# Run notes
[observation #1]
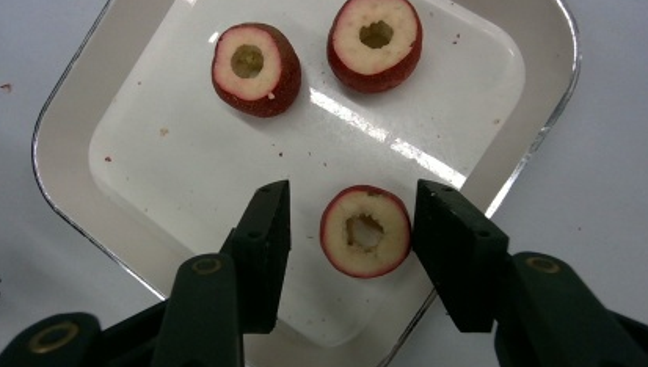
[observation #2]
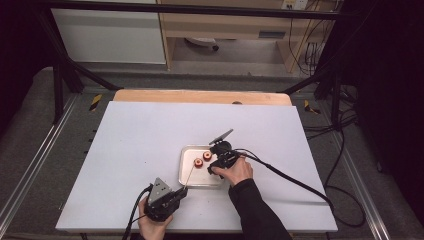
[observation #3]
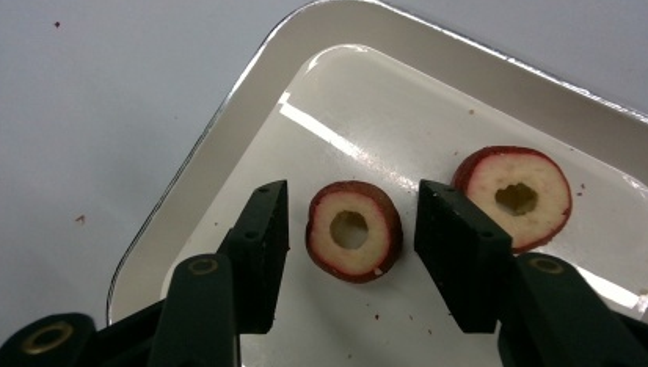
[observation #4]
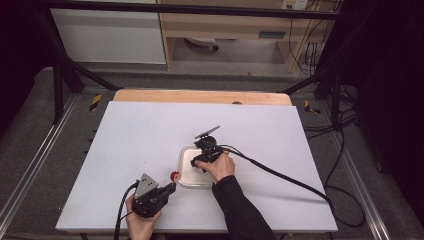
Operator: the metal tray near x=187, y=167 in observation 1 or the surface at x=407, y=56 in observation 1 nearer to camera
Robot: The surface at x=407, y=56 in observation 1 is closer.
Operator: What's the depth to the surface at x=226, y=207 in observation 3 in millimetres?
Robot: It's roughly 129 millimetres from the lens.
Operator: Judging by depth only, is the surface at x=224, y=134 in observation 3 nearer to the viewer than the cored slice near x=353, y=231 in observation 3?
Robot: Nope
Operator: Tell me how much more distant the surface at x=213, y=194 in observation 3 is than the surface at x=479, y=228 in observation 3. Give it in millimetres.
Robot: By about 65 millimetres.
